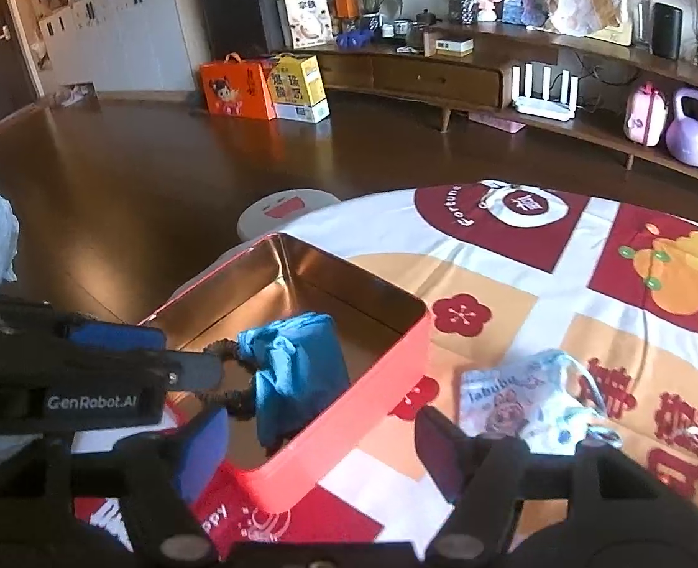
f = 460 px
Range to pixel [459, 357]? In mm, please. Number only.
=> 375
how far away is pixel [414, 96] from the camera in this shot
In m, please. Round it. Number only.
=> 1.83
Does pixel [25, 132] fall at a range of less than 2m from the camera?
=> no
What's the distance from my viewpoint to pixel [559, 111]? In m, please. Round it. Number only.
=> 1.56
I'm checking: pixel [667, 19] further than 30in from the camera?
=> yes
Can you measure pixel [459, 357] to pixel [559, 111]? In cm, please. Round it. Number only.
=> 156
